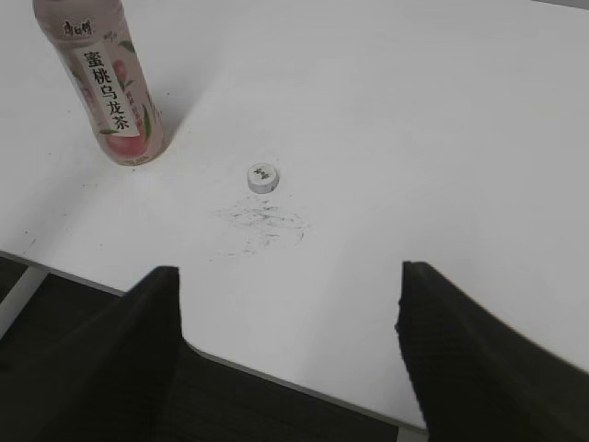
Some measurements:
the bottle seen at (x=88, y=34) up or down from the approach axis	Up.
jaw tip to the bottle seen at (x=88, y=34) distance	318 millimetres.
